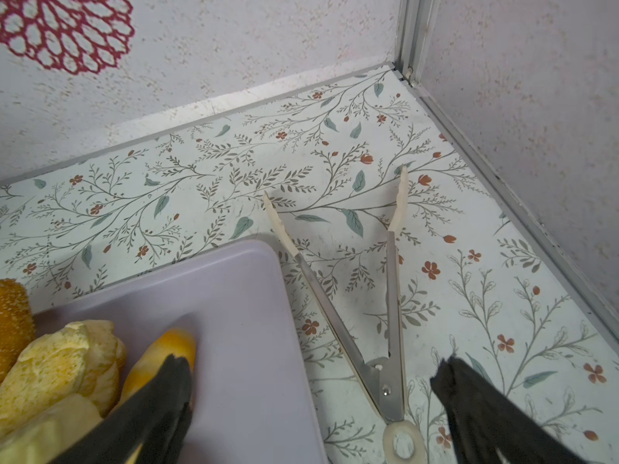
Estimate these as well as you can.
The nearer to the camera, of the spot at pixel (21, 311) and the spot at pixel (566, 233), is the spot at pixel (21, 311).
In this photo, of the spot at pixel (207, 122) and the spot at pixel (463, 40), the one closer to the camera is the spot at pixel (463, 40).
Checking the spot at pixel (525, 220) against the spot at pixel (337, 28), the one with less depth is the spot at pixel (525, 220).
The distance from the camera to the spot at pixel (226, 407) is 22.1 cm.
